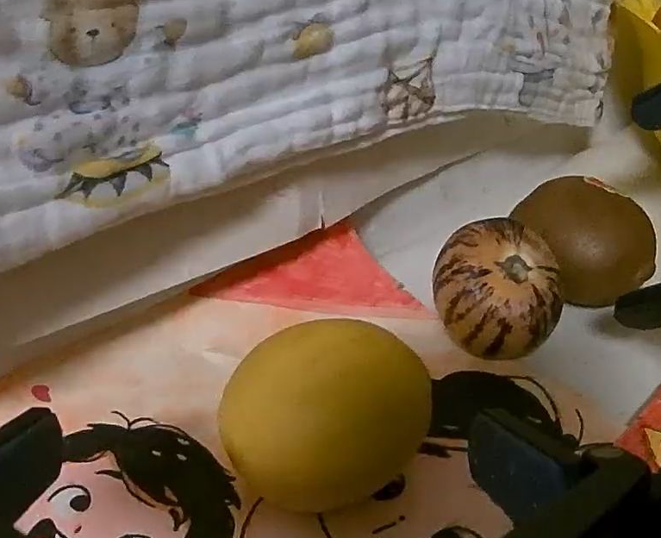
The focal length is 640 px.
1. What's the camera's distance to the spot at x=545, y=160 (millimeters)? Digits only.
355
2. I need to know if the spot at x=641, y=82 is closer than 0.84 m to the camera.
Yes.
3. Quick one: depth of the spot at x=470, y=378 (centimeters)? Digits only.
22.9
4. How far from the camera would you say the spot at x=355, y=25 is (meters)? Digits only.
0.219
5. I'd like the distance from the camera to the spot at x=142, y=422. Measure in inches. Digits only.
8.5
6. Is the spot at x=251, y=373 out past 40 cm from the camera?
No.
